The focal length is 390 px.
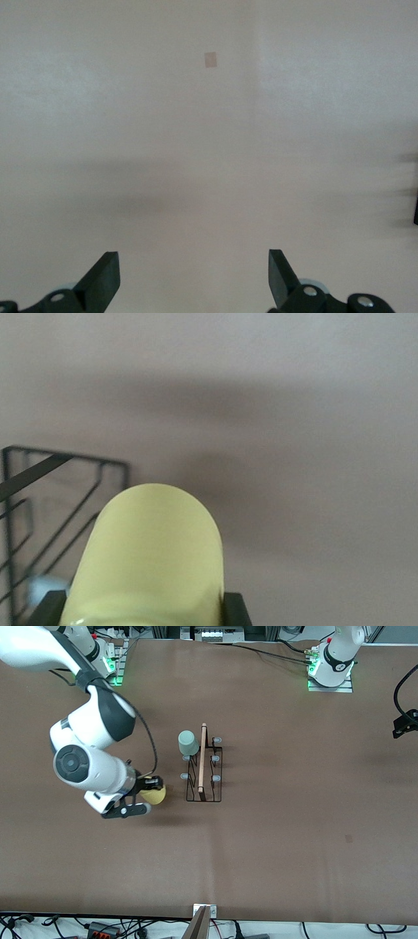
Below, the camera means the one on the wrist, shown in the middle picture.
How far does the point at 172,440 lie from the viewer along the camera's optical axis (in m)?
0.360

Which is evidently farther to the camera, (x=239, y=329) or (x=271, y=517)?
(x=271, y=517)

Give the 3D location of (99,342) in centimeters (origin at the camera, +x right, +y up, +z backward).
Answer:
(-9.8, 11.4, -34.2)

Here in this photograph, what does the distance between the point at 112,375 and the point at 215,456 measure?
12.0cm

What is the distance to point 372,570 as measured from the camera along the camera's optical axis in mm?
374

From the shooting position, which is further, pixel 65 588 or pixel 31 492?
pixel 65 588

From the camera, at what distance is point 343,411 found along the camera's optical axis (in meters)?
0.337

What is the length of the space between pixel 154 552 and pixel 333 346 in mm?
254

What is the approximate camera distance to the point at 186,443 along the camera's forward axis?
0.360m

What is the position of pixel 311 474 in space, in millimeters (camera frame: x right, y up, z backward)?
(90, -4, -355)

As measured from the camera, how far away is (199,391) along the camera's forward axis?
34.5cm

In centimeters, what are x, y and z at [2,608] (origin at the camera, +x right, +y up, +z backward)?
(-24.5, -16.6, -44.1)

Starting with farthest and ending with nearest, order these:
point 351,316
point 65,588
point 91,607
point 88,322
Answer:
point 65,588 > point 88,322 > point 351,316 > point 91,607

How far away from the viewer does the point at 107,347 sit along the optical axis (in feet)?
1.124

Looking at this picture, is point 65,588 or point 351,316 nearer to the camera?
point 351,316

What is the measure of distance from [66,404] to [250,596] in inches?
10.34

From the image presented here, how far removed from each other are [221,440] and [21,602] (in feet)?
0.989

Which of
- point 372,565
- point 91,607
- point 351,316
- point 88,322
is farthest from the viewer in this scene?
point 372,565

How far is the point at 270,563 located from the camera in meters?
0.384

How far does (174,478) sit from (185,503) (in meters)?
0.191

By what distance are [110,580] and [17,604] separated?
37.9 cm

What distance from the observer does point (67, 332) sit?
34.2 centimetres

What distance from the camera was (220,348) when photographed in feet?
1.092
